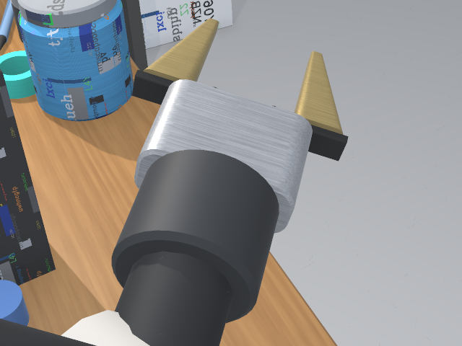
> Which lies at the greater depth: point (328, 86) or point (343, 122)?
point (343, 122)
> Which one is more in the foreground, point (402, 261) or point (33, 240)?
point (33, 240)
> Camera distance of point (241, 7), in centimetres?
roughly 255 centimetres
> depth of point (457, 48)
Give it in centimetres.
roughly 231 centimetres
